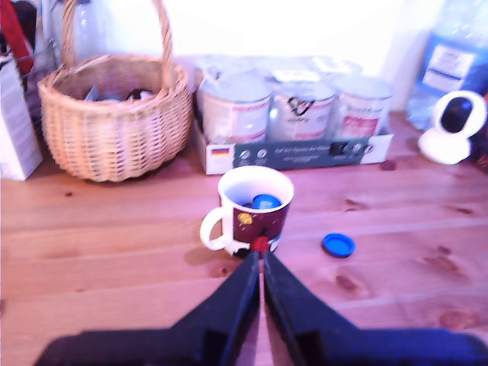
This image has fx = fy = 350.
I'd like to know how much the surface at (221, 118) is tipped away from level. 87°
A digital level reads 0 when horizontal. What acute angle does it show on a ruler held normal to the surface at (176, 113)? 4°
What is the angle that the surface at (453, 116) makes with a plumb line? 13°
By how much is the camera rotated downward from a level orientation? 36°
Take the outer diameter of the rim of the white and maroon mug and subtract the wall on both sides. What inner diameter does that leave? 0.08 meters
